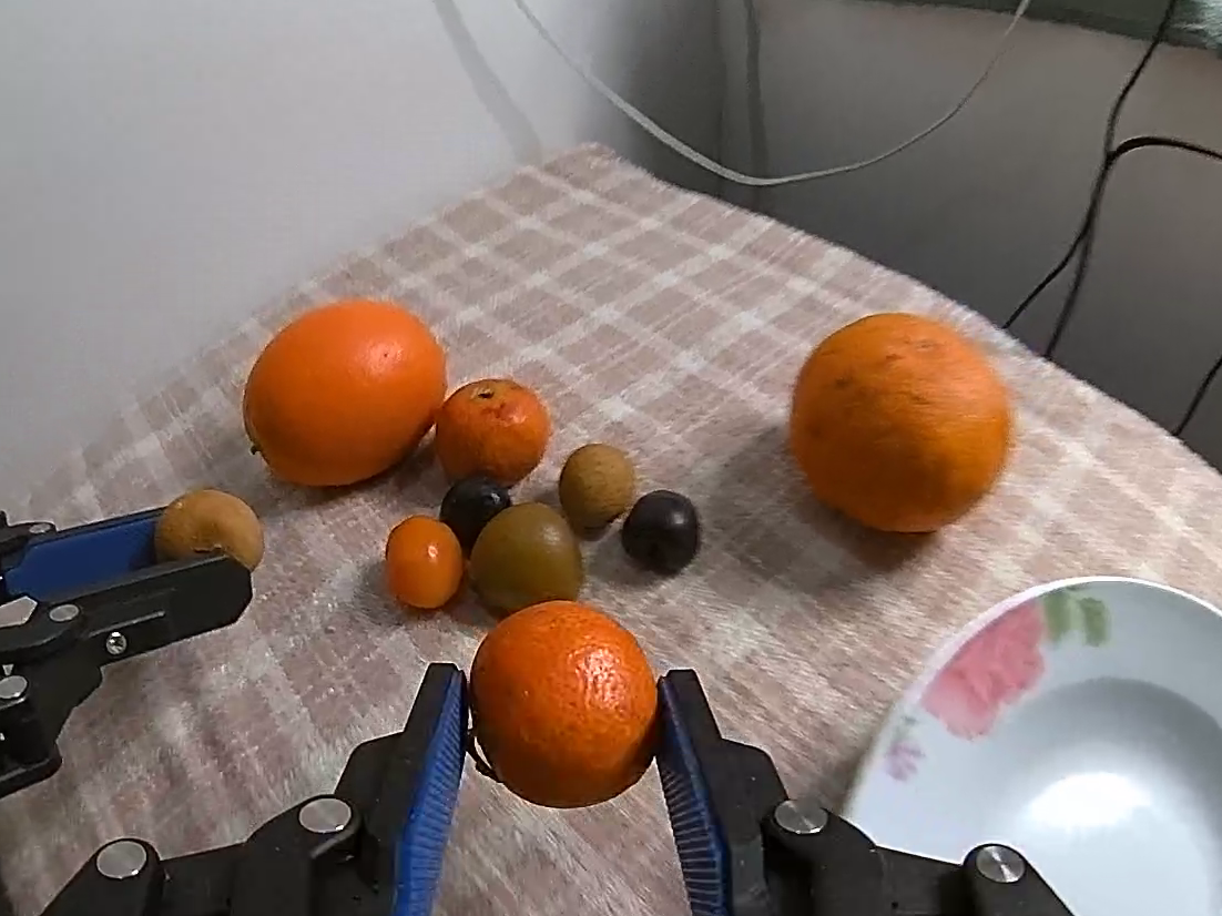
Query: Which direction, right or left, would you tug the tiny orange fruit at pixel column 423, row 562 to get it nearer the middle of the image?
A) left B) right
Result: B) right
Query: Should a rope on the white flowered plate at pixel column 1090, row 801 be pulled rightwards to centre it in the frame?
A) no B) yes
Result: A) no
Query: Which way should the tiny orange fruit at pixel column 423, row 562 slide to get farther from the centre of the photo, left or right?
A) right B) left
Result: B) left
